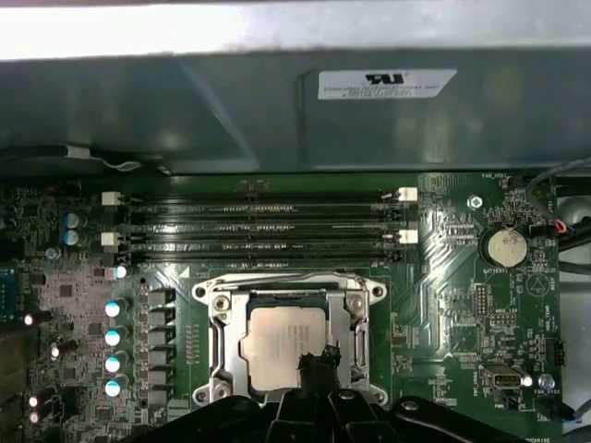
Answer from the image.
The coin battery located at column 505, row 245 — depth (centimetres)? Number only.
18.8
If I'm looking through this camera, how far away is the metal-framed socket located at column 214, row 344 (centimetres)? Number only.
19.2
Pixel column 442, row 93 closer than 21 cm to the lens? Reply YES or NO.
YES.
Which of these is closer to the viewer: pixel column 58, row 53 or the green motherboard located at column 443, row 305?
pixel column 58, row 53
What's the range from the camera to the cpu located at column 282, row 344 (centimetres)? Number only.
18.8
From where this photo was taken, how far away is pixel column 496, row 48 (centimetres)? Number only.
4.7
Which one is deeper in the image, pixel column 42, row 120 or pixel column 442, row 220?
pixel column 442, row 220
